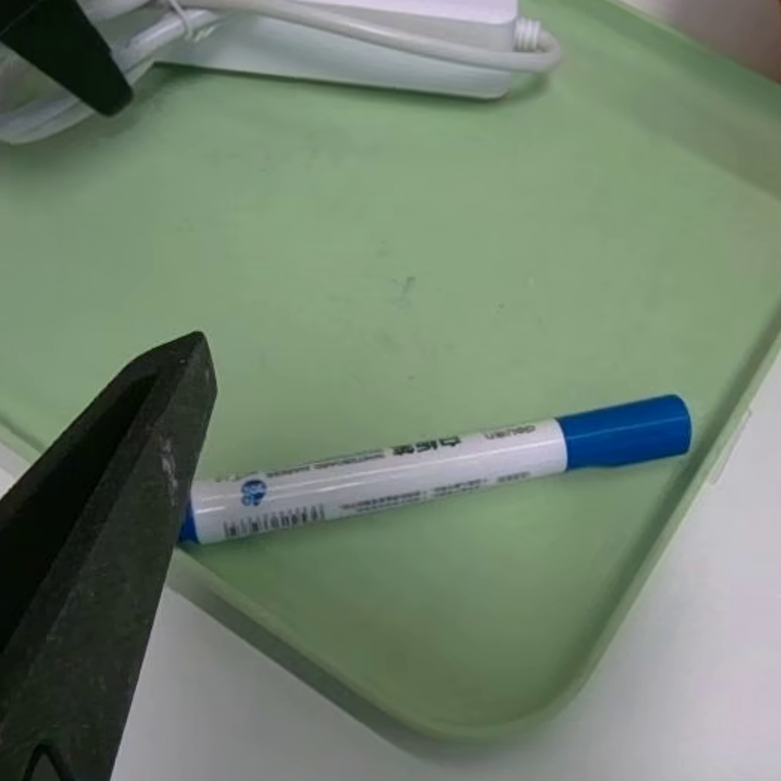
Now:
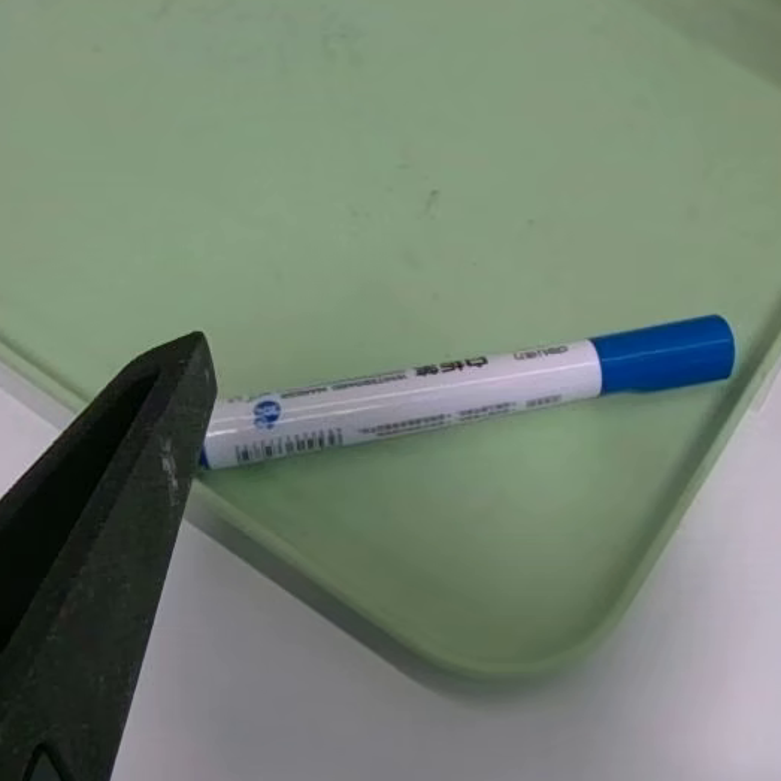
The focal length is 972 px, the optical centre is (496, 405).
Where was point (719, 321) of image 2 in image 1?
[676, 400]
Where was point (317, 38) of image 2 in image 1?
[302, 135]
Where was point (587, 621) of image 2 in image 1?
[554, 685]
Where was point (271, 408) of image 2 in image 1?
[257, 486]
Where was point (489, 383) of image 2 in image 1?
[461, 460]
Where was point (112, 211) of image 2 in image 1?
[109, 299]
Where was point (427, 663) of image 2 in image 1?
[404, 727]
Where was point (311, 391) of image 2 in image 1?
[295, 470]
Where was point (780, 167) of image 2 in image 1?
[734, 253]
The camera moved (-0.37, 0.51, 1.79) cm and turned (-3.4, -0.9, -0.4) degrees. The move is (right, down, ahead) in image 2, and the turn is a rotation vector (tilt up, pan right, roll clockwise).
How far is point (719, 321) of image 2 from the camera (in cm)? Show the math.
In image 1: (676, 400)
Lens distortion: small
Without the rotation = (676, 400) rotated by (3.4, 0.9, 0.4) degrees = (692, 343)
Shift in x = 692 − 719 = -27 px
Pixels from centre = 692 − 496 = 196 px
Depth = (focal length × move right − pixels from centre × move ahead) / shift = (972 × (-0.37) − 196 × 1.79) / (-27) = (-359.64 − 350.84) / (-27) = -710.48 / (-27) = 26.3 cm
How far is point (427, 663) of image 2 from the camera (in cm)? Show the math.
In image 1: (404, 727)
Lens distortion: small
Without the rotation = (404, 727) rotated by (3.4, 0.9, 0.4) degrees = (419, 663)
Shift in x = 419 − 427 = -8 px, too small to triangulate
Depth ≈ 22.6 cm
